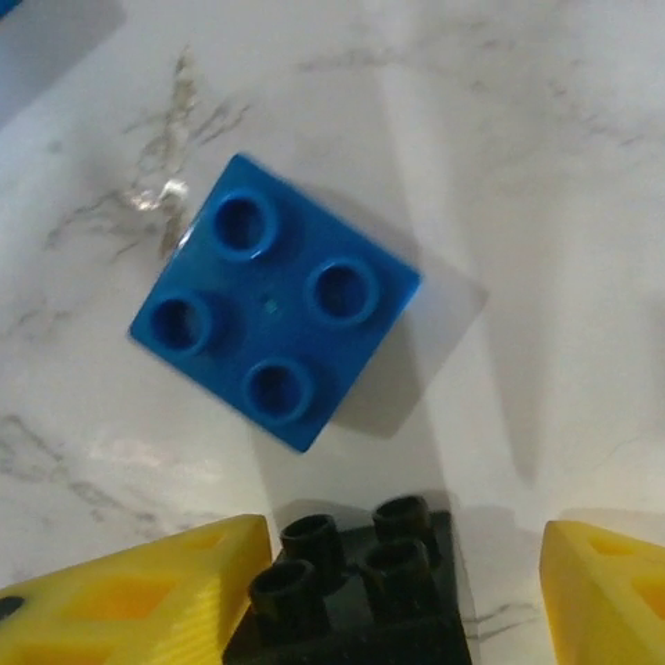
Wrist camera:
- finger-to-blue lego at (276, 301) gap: 49mm
